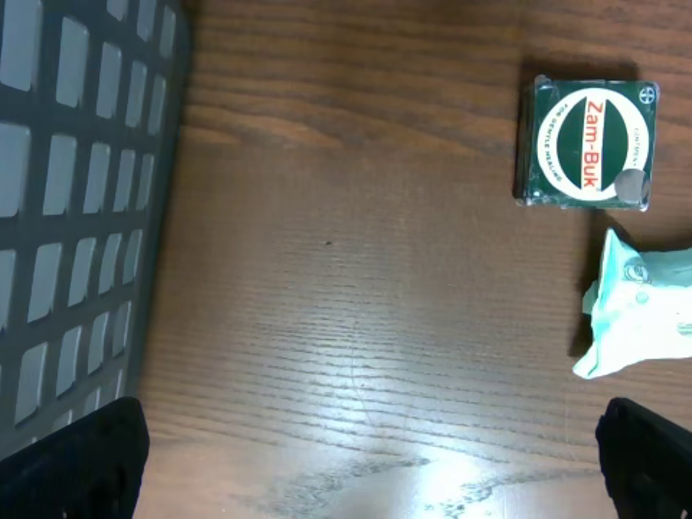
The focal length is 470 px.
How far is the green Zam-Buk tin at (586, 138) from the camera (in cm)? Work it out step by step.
Real size: about 6.1 cm
Edges: (583, 206), (590, 81)
Size in the image = sqrt((590 - 583)^2 + (206 - 81)^2) = 125 px
Distance from the camera = focal length * real size / size in the image = 470 * 6.1 / 125 = 22.9 cm
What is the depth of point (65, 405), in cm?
18.9
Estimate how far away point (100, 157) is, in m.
0.183
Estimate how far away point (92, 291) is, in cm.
19.8
